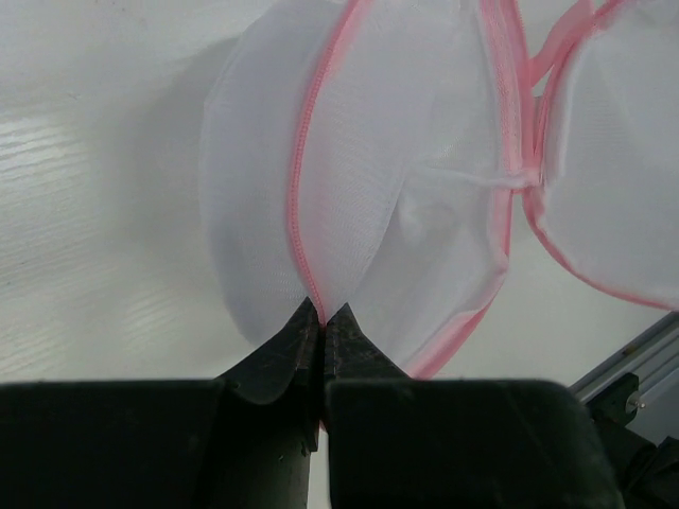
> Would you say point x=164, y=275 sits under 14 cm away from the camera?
No
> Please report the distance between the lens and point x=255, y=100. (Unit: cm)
21
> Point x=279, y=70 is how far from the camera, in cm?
21
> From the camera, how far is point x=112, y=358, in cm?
22
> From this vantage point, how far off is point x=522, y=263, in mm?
359
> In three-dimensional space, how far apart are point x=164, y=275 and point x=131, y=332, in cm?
4
